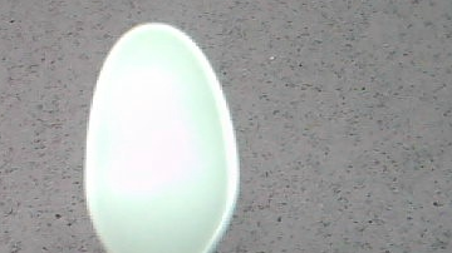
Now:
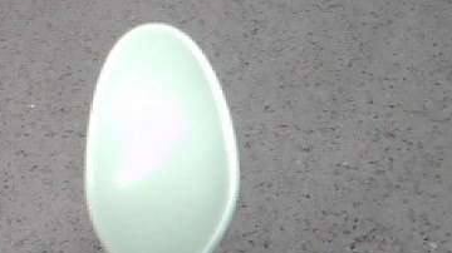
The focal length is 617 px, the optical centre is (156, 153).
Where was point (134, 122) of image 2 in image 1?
moved
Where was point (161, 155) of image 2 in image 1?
moved
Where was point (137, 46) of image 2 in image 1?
moved
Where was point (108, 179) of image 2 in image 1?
moved
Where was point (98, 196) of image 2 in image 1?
moved
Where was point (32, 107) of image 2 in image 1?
[276, 57]
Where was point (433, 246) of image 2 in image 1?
out of view
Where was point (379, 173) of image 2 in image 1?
out of view
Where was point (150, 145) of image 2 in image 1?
moved
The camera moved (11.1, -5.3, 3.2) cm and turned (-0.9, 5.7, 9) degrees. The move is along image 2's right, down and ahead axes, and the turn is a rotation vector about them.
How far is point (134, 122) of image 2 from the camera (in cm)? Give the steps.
Match in image 1: it moved, so can't triangulate
Estimated depth ~ 12.8 cm
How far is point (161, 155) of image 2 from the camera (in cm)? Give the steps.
Match in image 1: it moved, so can't triangulate
Estimated depth ~ 12.5 cm
